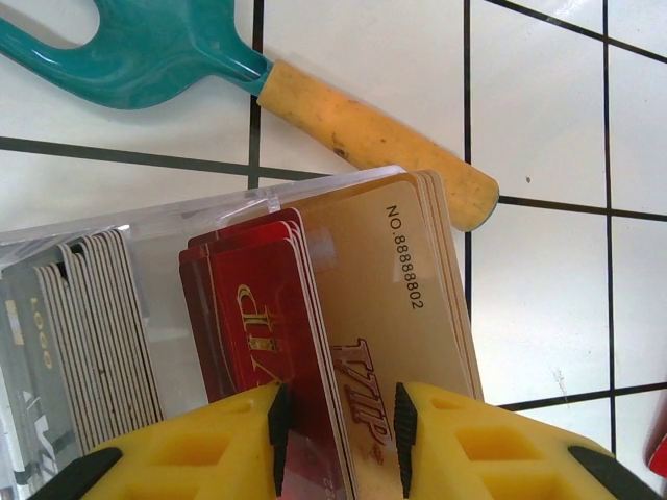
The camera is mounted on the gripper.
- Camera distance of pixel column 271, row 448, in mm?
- 77 mm.
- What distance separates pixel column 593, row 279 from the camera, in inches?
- 8.7 in.
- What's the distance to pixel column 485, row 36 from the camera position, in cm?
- 19.9 cm.
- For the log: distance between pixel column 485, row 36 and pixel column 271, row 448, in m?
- 0.206 m.
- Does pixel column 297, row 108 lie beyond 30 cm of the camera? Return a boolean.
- False
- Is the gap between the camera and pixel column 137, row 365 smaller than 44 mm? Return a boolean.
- False
